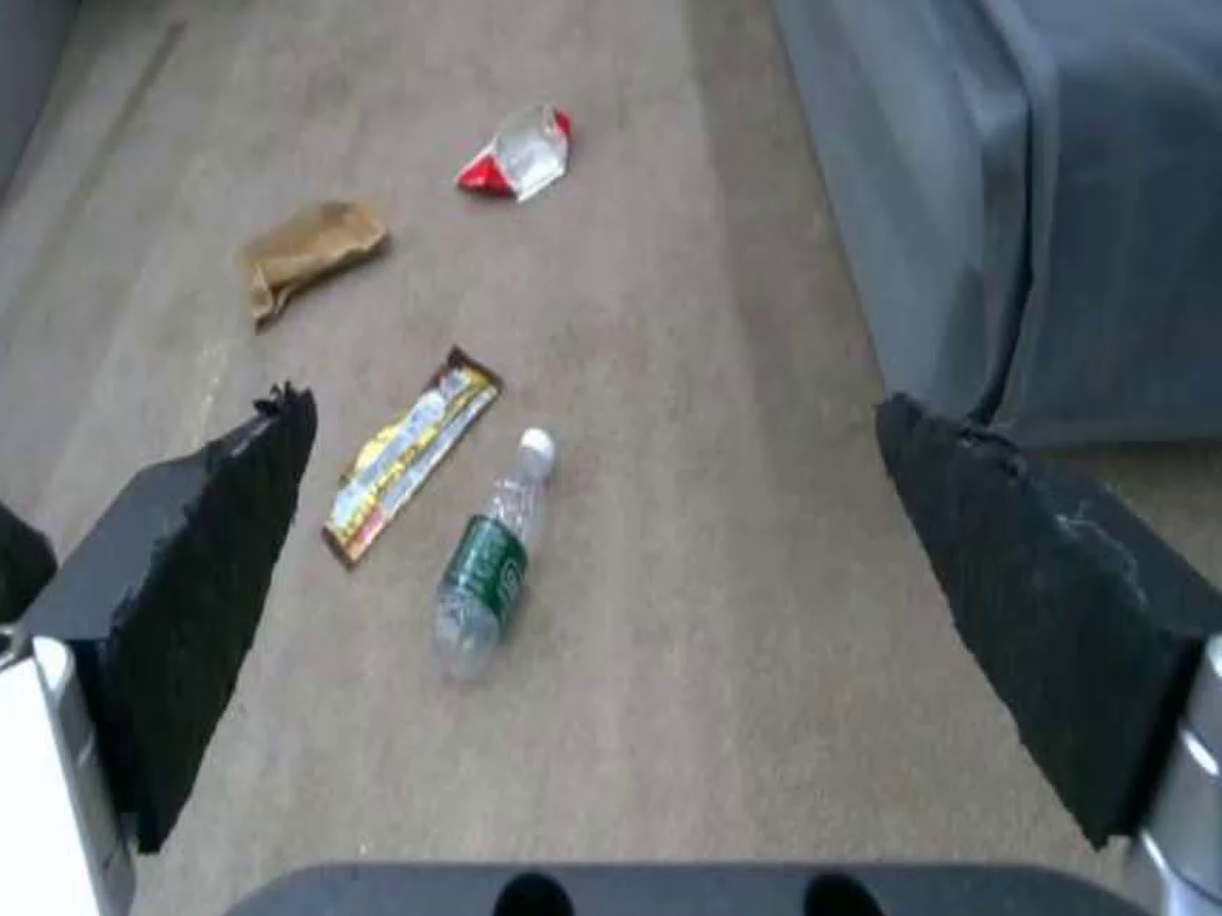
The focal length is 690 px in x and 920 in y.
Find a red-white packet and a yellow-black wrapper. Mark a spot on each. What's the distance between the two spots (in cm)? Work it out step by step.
Red-white packet: at (516, 153), depth ≈ 88.4 cm
Yellow-black wrapper: at (407, 460), depth ≈ 68.9 cm
Difference across the image ≈ 30.2 cm
Depth difference = 88.4 - 68.9 = 19.5 cm
Distance = √(difference across the image² + depth difference²) = √(30.2² + 19.5²) = 35.9 cm
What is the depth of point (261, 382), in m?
0.79
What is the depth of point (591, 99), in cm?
97.1
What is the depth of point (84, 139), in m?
1.18
